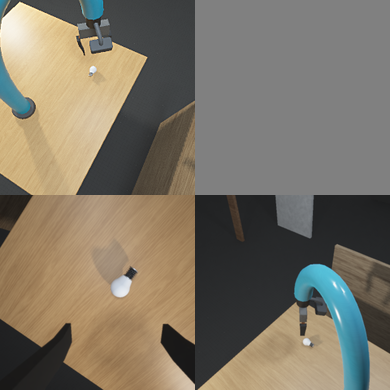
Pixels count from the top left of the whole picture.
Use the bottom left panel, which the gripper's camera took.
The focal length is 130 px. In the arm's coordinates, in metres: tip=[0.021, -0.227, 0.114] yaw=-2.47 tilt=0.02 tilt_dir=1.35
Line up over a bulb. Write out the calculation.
Bulb: pixel (123, 283)
Spot straight below the gripper: (112, 296)
Error right in the picture ≈ 0.015 m
Error up in the picture ≈ 0.029 m
Picture right, in the arm's axes = (cos(yaw), sin(yaw)) = (cos(-2.47), sin(-2.47)) = (-0.783, -0.622)
Picture up, in the arm's axes = (-sin(yaw), cos(yaw)) = (0.622, -0.783)
Move = error right × picture right + error up × picture up = 0.015 × (-0.783, -0.622) + 0.029 × (0.622, -0.783) = (0.006, -0.032) m
Goal = tip + move = (0.021, -0.227) + (0.006, -0.032) = (0.027, -0.259) m
Distance to move = √(0.006² + (-0.032)²) = 0.033 m
Lined up before the move (within 0.02 m)? 0.033 ≥ 0.02, so no
